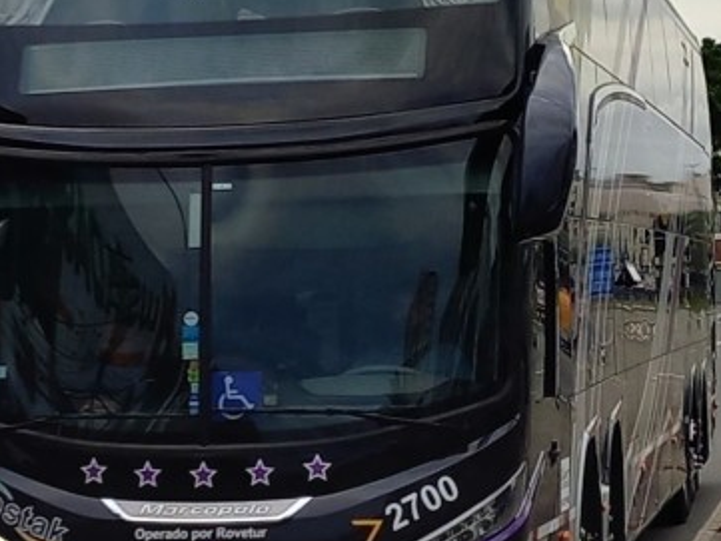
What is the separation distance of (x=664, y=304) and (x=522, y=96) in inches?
259

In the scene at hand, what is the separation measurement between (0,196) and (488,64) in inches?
83.5

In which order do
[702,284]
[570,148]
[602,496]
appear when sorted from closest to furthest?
1. [570,148]
2. [602,496]
3. [702,284]

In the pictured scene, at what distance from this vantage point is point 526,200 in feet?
25.1

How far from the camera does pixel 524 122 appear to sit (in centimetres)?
783

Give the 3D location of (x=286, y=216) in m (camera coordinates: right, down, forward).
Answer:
(-0.30, -0.22, 8.07)

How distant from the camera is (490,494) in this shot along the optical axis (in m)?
7.86

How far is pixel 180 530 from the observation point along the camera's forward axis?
25.5 feet

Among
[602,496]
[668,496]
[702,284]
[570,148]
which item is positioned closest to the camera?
[570,148]

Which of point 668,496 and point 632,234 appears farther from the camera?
point 668,496

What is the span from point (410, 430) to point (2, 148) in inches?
82.2

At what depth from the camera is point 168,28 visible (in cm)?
829

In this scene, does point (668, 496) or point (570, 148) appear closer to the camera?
point (570, 148)

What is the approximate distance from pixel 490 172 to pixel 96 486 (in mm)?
2038

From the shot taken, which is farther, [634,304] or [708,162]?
[708,162]

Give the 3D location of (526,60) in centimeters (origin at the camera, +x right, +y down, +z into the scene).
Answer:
(69, -87, 822)

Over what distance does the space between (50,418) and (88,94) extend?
136 centimetres

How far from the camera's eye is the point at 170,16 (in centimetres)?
832

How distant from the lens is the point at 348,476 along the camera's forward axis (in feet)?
25.6

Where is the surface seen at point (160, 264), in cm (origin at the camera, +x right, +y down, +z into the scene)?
(-82, -2, 812)

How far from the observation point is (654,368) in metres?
13.8

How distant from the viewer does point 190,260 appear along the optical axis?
8092mm

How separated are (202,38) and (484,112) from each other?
4.03 ft
